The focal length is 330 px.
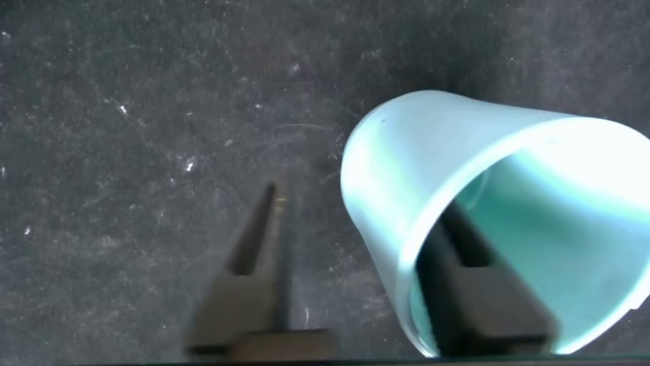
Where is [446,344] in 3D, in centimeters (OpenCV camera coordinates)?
(3.0, 3.9, 7.8)

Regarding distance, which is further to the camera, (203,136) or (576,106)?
(576,106)

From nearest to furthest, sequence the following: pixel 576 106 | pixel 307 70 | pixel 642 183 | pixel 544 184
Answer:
pixel 642 183, pixel 544 184, pixel 307 70, pixel 576 106

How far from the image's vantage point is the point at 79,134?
13.7 cm

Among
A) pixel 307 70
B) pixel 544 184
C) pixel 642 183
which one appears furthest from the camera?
pixel 307 70

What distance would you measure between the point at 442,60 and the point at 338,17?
0.173 feet

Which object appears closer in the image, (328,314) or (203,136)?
(203,136)

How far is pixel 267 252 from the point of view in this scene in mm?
85

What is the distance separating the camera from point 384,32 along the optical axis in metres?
0.143

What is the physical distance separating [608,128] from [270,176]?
123 mm

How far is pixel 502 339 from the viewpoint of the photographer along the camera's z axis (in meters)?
0.063

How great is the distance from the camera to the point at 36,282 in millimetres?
157

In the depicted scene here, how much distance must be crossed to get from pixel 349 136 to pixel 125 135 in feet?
0.325

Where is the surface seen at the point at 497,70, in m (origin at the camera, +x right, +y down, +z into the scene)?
(0.087, -0.054, 0.159)

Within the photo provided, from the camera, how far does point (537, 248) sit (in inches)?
4.75

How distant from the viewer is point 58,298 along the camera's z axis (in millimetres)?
162

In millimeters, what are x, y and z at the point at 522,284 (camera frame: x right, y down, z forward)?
(46, 23, 74)

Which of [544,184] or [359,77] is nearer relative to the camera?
[544,184]

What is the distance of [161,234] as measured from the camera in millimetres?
158

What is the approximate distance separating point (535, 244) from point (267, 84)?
0.408 feet

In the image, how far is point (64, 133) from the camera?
0.135 metres

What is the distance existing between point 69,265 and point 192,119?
95 millimetres

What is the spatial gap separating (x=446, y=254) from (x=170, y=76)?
123 mm
